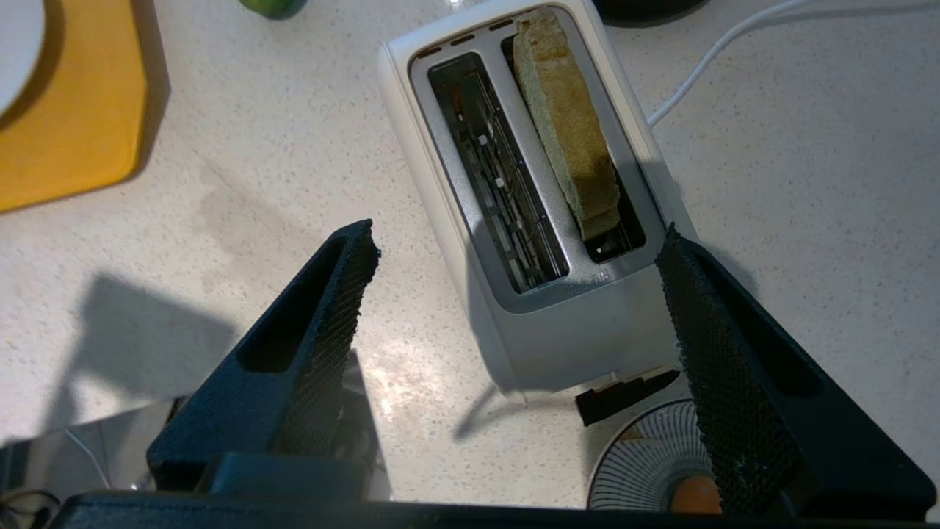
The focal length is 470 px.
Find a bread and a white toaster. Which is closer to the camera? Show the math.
Bread: pixel (549, 78), depth ≈ 18.0 cm
White toaster: pixel (559, 292), depth ≈ 23.7 cm
Comparison: 18.0 < 23.7
Answer: bread
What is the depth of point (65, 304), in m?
0.405
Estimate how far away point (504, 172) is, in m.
0.249
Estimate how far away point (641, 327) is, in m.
0.235
